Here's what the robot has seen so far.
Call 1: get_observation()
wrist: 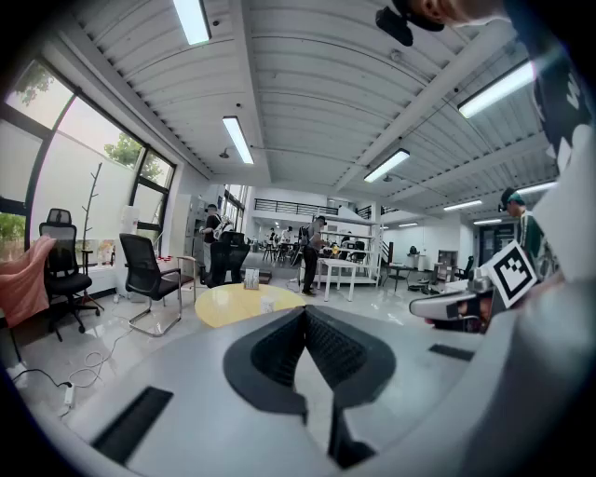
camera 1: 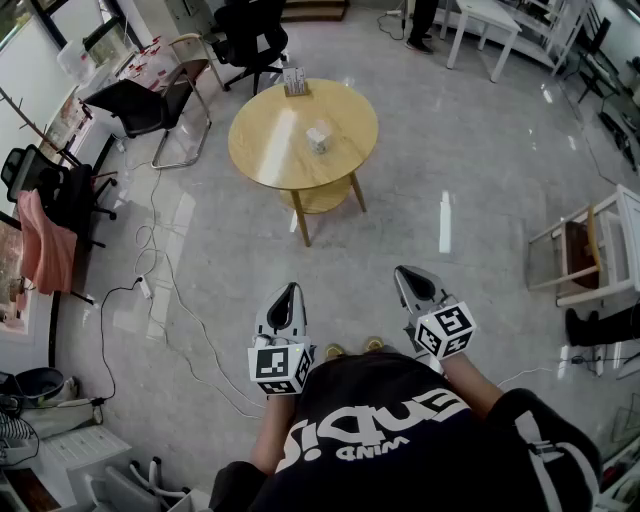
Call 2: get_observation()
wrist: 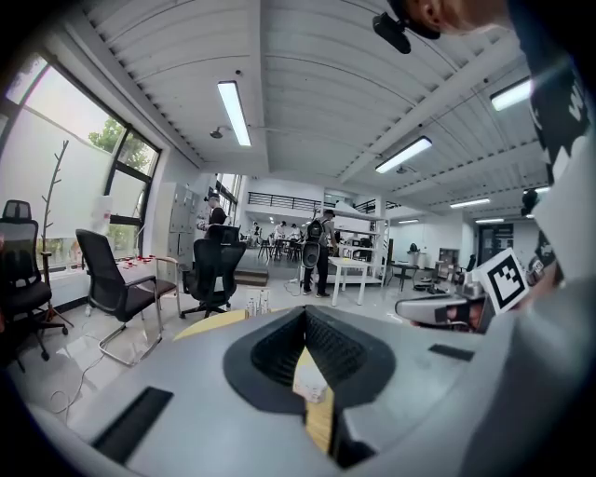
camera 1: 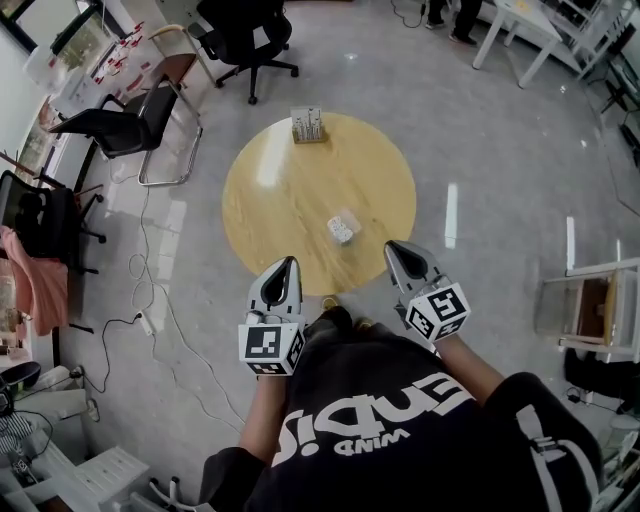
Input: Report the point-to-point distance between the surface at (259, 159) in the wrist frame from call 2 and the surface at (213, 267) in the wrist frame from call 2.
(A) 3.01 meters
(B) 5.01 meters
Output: (A)
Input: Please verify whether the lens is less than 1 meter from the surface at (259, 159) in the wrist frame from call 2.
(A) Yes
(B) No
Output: (B)
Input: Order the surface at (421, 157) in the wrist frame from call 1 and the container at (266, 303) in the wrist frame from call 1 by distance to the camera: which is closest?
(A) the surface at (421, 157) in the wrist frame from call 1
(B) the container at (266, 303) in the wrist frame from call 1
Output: (B)
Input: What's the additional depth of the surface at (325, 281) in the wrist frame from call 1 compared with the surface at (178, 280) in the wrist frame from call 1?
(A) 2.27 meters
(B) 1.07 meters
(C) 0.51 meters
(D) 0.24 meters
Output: (A)
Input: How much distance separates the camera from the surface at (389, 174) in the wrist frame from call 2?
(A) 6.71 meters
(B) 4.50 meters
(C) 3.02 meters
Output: (C)
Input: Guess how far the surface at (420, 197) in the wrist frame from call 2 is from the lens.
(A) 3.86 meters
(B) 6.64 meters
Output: (A)
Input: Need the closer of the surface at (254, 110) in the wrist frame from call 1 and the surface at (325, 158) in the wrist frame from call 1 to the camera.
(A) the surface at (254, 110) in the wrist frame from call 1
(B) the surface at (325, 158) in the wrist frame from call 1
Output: (A)
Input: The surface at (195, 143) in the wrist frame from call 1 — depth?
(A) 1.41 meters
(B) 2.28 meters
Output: (B)
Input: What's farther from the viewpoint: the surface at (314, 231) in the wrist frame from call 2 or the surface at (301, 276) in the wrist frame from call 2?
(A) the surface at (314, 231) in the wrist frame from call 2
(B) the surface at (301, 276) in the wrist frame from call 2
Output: (B)
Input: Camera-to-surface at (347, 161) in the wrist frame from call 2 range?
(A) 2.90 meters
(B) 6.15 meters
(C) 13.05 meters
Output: (A)
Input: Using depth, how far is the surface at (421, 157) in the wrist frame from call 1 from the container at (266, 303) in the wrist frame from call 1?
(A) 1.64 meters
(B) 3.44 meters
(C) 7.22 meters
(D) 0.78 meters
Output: (B)
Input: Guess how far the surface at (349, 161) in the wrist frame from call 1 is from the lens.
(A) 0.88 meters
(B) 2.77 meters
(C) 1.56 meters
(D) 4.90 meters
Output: (B)
